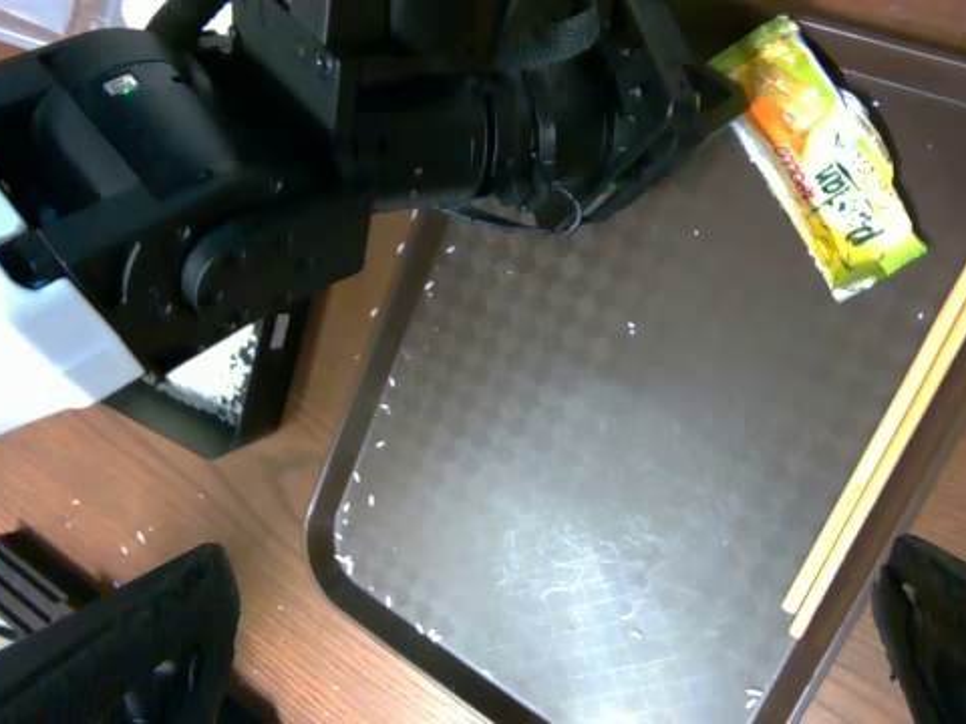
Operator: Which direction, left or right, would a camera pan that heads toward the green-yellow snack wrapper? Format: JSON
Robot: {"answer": "right"}
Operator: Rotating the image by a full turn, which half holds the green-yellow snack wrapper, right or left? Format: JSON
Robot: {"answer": "right"}
